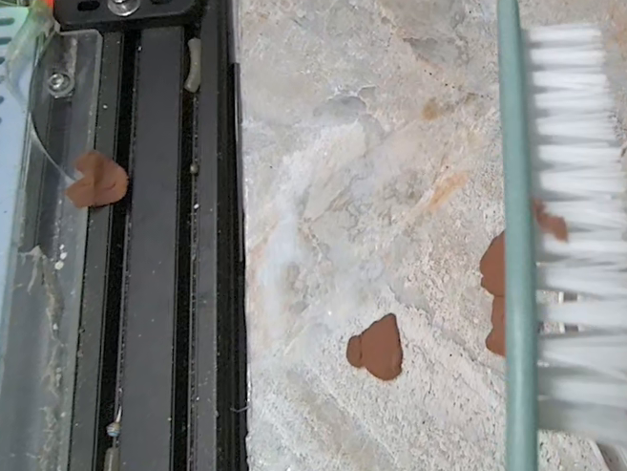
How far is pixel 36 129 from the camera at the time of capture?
1.117ft

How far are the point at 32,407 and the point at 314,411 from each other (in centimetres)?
11.2

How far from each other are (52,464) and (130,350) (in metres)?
0.05

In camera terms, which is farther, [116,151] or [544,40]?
[116,151]

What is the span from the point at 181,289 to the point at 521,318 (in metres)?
0.25

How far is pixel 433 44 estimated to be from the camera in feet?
1.05

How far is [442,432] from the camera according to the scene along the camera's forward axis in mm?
288

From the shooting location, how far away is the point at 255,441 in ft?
0.99

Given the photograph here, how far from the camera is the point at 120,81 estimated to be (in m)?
0.34

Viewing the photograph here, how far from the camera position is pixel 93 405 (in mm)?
314

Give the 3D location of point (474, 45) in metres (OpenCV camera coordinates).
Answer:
(0.083, -0.092, 0.316)

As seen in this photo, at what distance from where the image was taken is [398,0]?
1.073 ft

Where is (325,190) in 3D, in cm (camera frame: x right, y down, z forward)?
(0.9, -2.1, 31.7)

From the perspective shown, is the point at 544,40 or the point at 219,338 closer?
the point at 544,40

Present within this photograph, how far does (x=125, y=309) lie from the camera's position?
321 mm

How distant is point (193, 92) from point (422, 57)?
0.11 meters

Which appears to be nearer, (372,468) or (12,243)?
(372,468)
